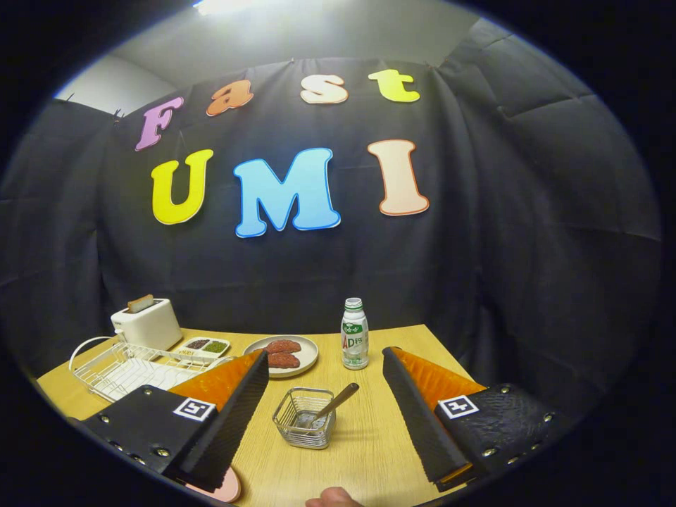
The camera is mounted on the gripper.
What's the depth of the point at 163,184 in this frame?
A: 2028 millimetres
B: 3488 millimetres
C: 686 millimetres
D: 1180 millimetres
C: 686 millimetres
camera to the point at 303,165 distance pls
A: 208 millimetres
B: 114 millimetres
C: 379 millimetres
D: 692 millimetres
D: 692 millimetres
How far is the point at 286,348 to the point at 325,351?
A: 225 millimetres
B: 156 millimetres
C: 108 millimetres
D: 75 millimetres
C: 108 millimetres
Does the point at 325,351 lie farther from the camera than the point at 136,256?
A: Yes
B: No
B: No
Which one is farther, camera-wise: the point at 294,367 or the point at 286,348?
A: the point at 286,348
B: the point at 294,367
A: the point at 286,348
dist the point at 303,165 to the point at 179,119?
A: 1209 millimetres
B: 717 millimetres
B: 717 millimetres
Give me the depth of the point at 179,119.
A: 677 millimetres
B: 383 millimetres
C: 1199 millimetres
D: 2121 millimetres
A: 677 millimetres
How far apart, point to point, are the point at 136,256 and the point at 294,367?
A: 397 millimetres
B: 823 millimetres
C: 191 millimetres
B: 823 millimetres
